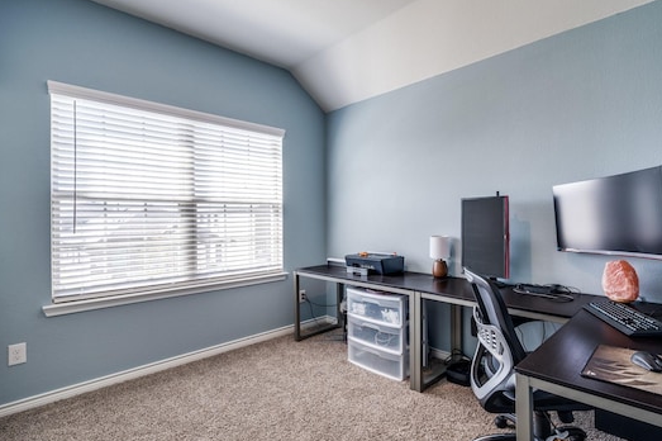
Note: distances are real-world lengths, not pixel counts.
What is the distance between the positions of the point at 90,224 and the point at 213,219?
873 millimetres

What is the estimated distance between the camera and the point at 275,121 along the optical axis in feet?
11.1

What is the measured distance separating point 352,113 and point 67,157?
2.39 metres

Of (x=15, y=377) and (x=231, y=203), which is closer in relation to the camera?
(x=15, y=377)

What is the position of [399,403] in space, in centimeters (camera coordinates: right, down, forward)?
(44, 115, 214)

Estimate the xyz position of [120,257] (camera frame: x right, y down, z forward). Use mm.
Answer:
(-1517, 270, 2590)

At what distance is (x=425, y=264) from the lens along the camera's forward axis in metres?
2.93

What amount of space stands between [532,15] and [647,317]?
187cm

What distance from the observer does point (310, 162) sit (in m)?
3.73

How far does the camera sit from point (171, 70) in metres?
2.79

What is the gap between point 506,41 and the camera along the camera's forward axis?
90.5 inches

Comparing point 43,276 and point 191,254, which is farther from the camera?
point 191,254

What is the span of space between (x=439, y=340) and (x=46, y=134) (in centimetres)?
318

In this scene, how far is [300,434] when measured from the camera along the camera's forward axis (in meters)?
1.89

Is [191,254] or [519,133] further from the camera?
[191,254]

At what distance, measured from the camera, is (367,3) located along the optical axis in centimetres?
242

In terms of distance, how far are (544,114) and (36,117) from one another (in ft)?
10.8

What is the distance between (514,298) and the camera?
195 centimetres

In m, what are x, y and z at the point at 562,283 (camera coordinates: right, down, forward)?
(1.51, 0.41, 2.14)

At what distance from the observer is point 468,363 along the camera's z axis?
97.6 inches

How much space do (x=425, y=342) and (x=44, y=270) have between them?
104 inches
